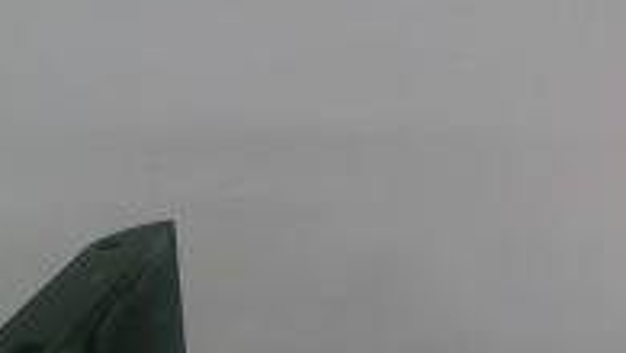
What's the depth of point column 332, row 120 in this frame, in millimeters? 171 millimeters
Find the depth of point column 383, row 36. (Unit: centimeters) 19.3 centimeters
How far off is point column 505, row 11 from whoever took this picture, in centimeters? 20.8 centimeters
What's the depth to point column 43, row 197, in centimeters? 14.7 centimeters
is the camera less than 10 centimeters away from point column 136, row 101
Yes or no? No
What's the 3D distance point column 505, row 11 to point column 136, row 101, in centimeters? 11.1 centimeters
